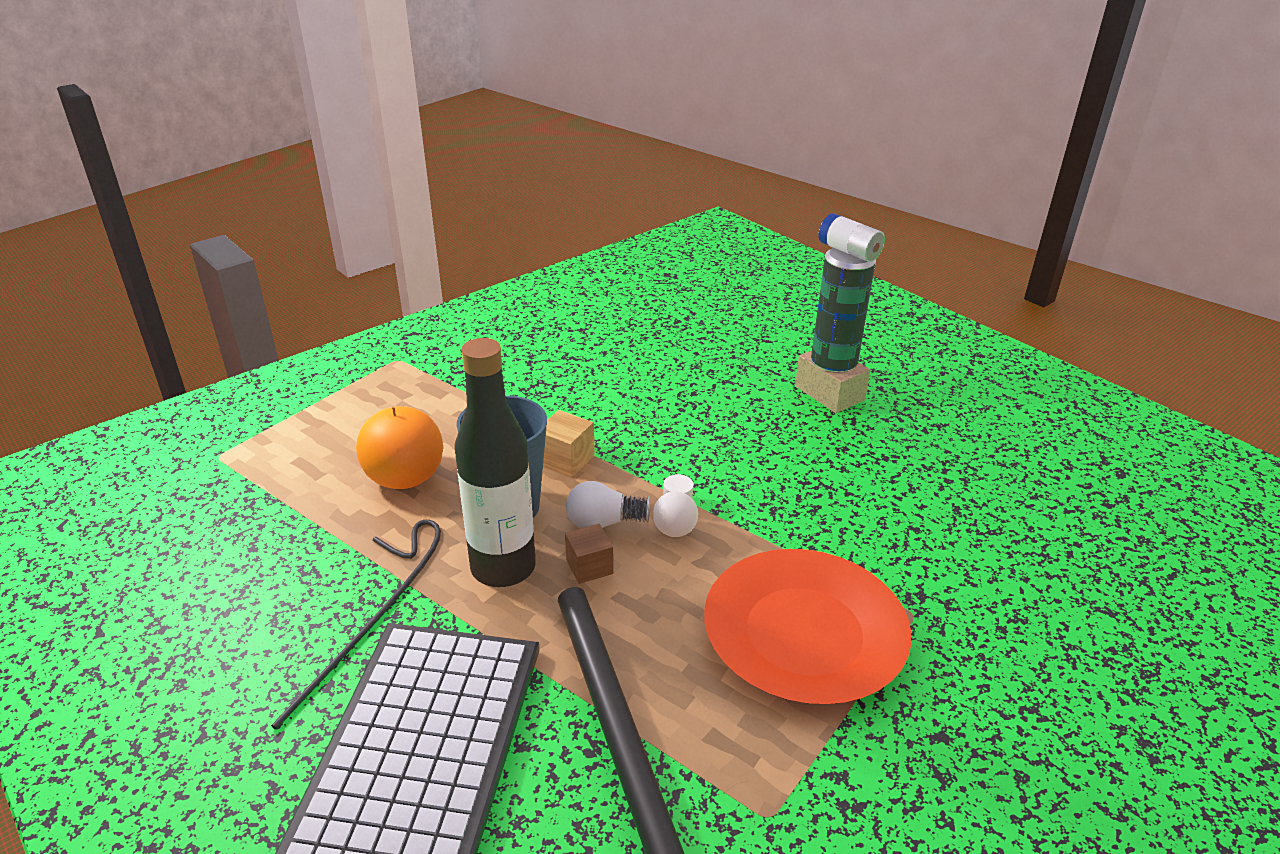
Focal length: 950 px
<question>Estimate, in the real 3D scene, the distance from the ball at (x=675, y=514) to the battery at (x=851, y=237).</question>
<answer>Around 13.6 in.</answer>
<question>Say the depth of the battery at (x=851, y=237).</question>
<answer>Around 38.5 in.</answer>
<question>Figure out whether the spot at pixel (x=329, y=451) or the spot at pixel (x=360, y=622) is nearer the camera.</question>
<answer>The spot at pixel (x=360, y=622).</answer>
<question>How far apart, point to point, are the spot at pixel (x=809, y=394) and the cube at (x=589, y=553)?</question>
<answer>Around 15.2 in.</answer>
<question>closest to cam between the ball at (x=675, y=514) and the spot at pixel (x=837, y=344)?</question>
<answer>The ball at (x=675, y=514).</answer>
